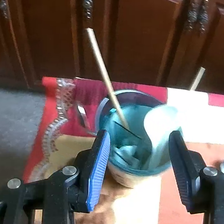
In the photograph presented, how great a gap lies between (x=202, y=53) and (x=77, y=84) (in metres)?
0.588

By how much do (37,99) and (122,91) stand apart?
37.46 inches

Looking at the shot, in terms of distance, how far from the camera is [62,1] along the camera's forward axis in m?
0.622

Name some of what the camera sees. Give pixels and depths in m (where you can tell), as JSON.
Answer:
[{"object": "wooden chopstick", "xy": [106, 81], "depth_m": 0.240}, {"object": "teal glass cup", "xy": [138, 160]}, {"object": "metal spoon", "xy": [81, 116], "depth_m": 0.405}]

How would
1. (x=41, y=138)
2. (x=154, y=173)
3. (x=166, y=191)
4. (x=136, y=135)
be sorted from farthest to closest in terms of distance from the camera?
(x=41, y=138)
(x=166, y=191)
(x=136, y=135)
(x=154, y=173)

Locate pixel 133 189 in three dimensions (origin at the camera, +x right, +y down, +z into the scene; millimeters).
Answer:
(34, 140, 317)

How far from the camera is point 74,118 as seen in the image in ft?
1.343

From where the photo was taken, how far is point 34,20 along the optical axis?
70.2cm

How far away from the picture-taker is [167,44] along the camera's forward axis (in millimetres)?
715

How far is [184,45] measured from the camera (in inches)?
27.70

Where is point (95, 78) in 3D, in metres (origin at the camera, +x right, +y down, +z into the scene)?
(-0.084, -0.165, 0.921)

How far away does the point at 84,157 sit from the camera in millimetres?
101

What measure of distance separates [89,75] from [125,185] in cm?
69.1

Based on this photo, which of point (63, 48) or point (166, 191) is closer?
point (166, 191)

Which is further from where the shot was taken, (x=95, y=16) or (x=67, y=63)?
(x=67, y=63)

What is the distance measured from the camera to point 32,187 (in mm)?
80

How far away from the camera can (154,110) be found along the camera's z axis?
239 millimetres

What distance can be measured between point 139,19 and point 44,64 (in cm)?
52.1
